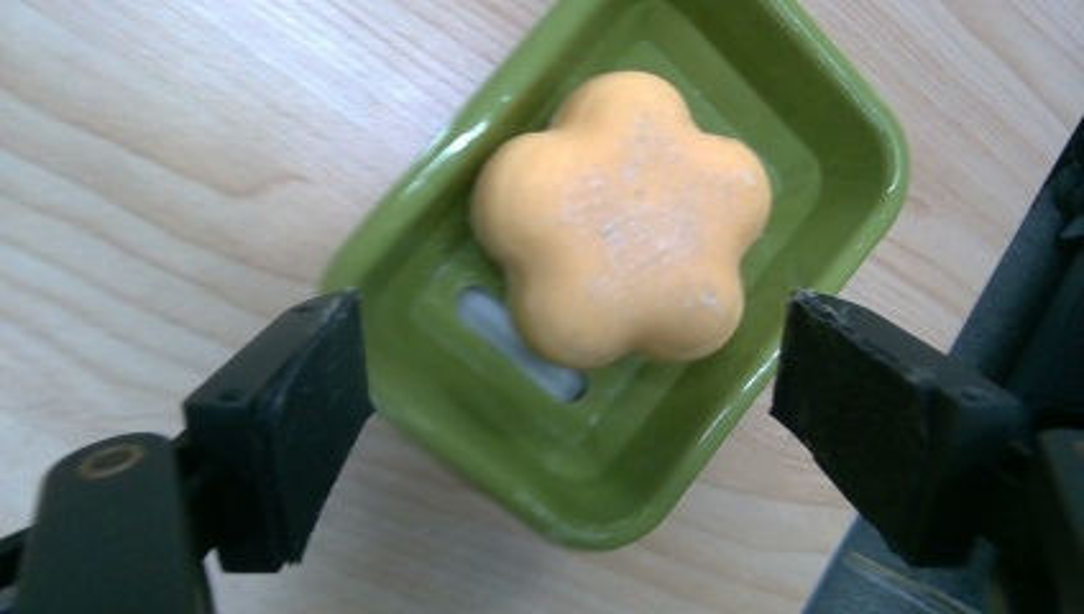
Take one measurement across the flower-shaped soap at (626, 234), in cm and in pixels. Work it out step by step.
Actual size ≈ 6.5 cm
Endpoints: (514, 319), (745, 146)
Size in the image = √((745 - 514)² + (319 - 146)²) = 289 px
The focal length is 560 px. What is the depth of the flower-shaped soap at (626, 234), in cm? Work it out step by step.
Depth = focal length × actual size / size in the image = 560 × 6.5 / 289 = 12.6 cm
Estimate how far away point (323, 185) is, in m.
0.143
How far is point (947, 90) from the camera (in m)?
0.181
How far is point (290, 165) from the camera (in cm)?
14.1
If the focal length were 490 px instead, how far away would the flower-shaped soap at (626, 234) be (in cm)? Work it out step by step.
Depth = focal length × actual size / size in the image = 490 × 6.5 / 289 = 11.0 cm
